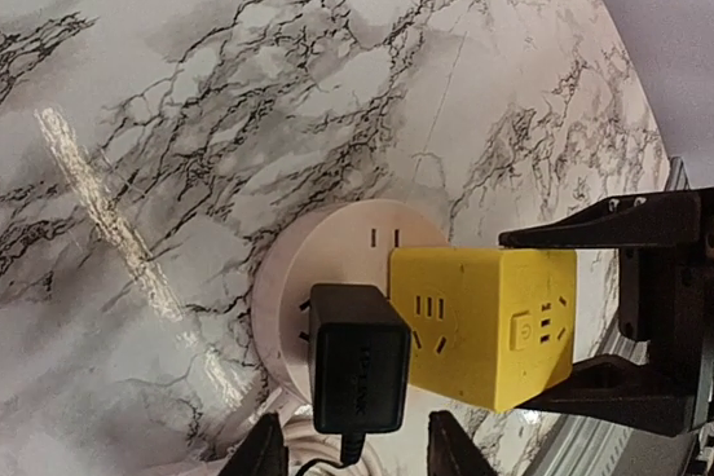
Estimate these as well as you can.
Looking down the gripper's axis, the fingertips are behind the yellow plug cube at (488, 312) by 5 centimeters.
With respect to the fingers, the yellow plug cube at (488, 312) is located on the right.
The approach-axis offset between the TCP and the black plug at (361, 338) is 3 centimeters.
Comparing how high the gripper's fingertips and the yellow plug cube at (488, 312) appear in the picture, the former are lower.
